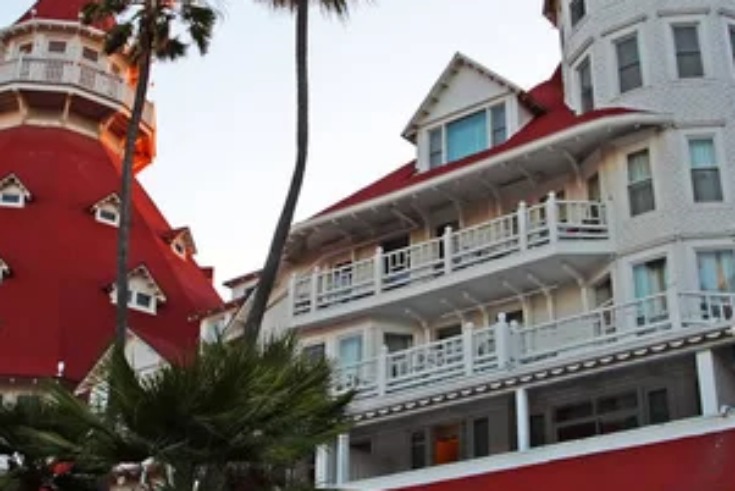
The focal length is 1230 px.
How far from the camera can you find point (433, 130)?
3372cm

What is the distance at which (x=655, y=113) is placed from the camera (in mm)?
28727

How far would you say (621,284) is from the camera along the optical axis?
2752cm

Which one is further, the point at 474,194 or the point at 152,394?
the point at 474,194

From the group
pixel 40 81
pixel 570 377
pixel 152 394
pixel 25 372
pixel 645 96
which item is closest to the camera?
pixel 152 394

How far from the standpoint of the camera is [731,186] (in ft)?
90.6

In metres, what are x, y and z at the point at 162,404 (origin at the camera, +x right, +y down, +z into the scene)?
(-2.21, 1.70, 13.19)

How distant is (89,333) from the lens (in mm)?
44034

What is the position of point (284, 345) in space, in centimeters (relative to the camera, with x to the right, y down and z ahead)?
(-105, 126, 1552)

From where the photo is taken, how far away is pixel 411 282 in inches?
1207

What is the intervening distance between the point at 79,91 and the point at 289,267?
979 inches

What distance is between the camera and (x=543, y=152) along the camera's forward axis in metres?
29.5

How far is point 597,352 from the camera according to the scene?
24.1m

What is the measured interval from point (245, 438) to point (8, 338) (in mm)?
30977

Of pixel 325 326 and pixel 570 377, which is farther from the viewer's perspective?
pixel 325 326

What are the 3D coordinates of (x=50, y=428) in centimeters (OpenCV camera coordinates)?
(-414, 238, 1597)

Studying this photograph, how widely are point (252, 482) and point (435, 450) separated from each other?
611 inches

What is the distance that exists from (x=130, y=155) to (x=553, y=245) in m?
10.2

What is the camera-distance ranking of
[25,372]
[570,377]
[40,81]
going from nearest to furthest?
[570,377] → [25,372] → [40,81]

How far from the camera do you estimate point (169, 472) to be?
13950mm

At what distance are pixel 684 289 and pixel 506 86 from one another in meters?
8.65

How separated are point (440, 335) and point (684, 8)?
10.2m
